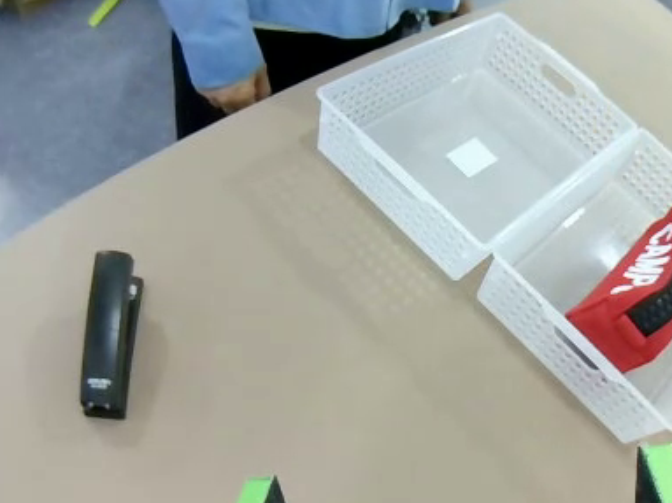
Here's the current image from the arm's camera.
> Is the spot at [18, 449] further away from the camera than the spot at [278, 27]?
nope
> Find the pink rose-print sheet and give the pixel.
I'd need a view that shows the pink rose-print sheet, and this one doesn't.
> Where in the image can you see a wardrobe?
I can't see the wardrobe here.
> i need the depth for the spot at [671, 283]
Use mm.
483 millimetres or so.
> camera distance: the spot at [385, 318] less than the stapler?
nope
